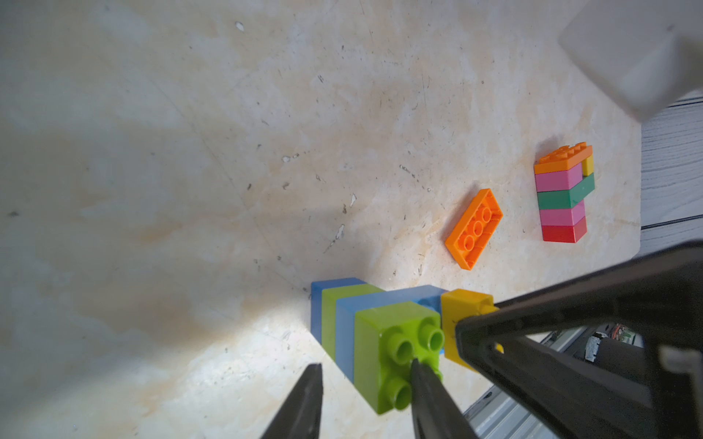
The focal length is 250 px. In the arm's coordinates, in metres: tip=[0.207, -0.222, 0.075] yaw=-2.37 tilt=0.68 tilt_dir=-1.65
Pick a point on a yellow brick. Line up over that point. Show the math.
Yellow brick: pixel (465, 304)
Spot straight below the gripper: (360, 372)
Gap right in the picture ≈ 0.048 m
Gap up in the picture ≈ 0.019 m
Picture right, in the arm's axes = (cos(yaw), sin(yaw)) = (cos(-2.37), sin(-2.37)) = (-0.717, -0.697)
Picture up, in the arm's axes = (-sin(yaw), cos(yaw)) = (0.697, -0.717)
Move = gap right × picture right + gap up × picture up = 0.048 × (-0.717, -0.697) + 0.019 × (0.697, -0.717) = (-0.021, -0.047) m
Goal = tip + move = (0.207, -0.222) + (-0.021, -0.047) = (0.186, -0.269) m
Distance to move = √((-0.021)² + (-0.047)²) = 0.051 m
Lined up before the move (within 0.02 m)? 0.051 ≥ 0.02, so no
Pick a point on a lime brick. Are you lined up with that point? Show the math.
Lime brick: pixel (399, 334)
Spot straight below the gripper: (360, 372)
Gap right in the picture ≈ 0.006 m
Gap up in the picture ≈ 0.018 m
Picture right, in the arm's axes = (cos(yaw), sin(yaw)) = (cos(-2.37), sin(-2.37)) = (-0.717, -0.697)
Picture up, in the arm's axes = (-sin(yaw), cos(yaw)) = (0.697, -0.717)
Move = gap right × picture right + gap up × picture up = 0.006 × (-0.717, -0.697) + 0.018 × (0.697, -0.717) = (0.008, -0.017) m
Goal = tip + move = (0.207, -0.222) + (0.008, -0.017) = (0.215, -0.239) m
Distance to move = √(0.008² + (-0.017)²) = 0.019 m
Lined up (within 0.02 m)? 0.019 < 0.02, so yes
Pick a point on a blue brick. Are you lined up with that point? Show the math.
Blue brick: pixel (320, 285)
Spot straight below the gripper: (360, 372)
Gap right in the picture ≈ 0.005 m (measured in the arm's xy plane; from this camera angle, the point appears left of the landing spot)
Gap up in the picture ≈ 0.020 m
Picture right, in the arm's axes = (cos(yaw), sin(yaw)) = (cos(-2.37), sin(-2.37)) = (-0.717, -0.697)
Picture up, in the arm's axes = (-sin(yaw), cos(yaw)) = (0.697, -0.717)
Move = gap right × picture right + gap up × picture up = 0.005 × (-0.717, -0.697) + 0.020 × (0.697, -0.717) = (0.010, -0.018) m
Goal = tip + move = (0.207, -0.222) + (0.010, -0.018) = (0.217, -0.240) m
Distance to move = √(0.010² + (-0.018)²) = 0.021 m
Lined up (within 0.02 m)? 0.021 ≥ 0.02, so no
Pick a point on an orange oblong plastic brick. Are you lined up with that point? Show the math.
Orange oblong plastic brick: pixel (467, 241)
Spot straight below the gripper: (360, 372)
Gap right in the picture ≈ 0.140 m
Gap up in the picture ≈ 0.037 m
Picture right, in the arm's axes = (cos(yaw), sin(yaw)) = (cos(-2.37), sin(-2.37)) = (-0.717, -0.697)
Picture up, in the arm's axes = (-sin(yaw), cos(yaw)) = (0.697, -0.717)
Move = gap right × picture right + gap up × picture up = 0.140 × (-0.717, -0.697) + 0.037 × (0.697, -0.717) = (-0.075, -0.124) m
Goal = tip + move = (0.207, -0.222) + (-0.075, -0.124) = (0.132, -0.346) m
Distance to move = √((-0.075)² + (-0.124)²) = 0.145 m
Lined up (within 0.02 m)? 0.145 ≥ 0.02, so no
